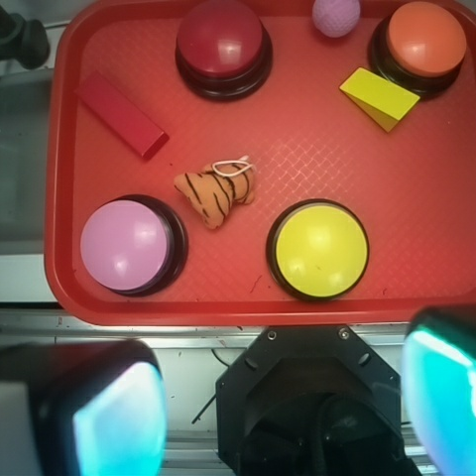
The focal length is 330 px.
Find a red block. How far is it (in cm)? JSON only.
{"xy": [120, 113], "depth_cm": 27.2}
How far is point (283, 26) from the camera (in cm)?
29.6
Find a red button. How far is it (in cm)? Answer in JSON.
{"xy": [222, 47], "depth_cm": 25.5}
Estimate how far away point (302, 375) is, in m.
0.226
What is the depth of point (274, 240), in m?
0.259
